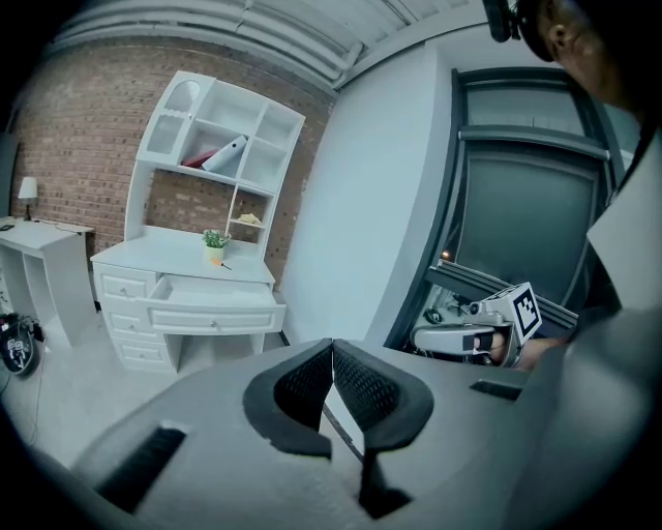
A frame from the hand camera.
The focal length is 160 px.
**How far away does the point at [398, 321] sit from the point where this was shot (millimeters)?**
Approximately 822 millimeters.

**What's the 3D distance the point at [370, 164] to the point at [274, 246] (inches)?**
I'd say 44 inches.

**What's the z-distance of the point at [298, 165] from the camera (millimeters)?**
1334 millimeters, roughly.

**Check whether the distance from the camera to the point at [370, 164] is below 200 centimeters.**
yes

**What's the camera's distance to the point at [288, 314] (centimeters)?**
I'd say 141 centimeters.

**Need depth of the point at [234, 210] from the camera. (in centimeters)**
The camera is 116 centimeters from the point at [234, 210].

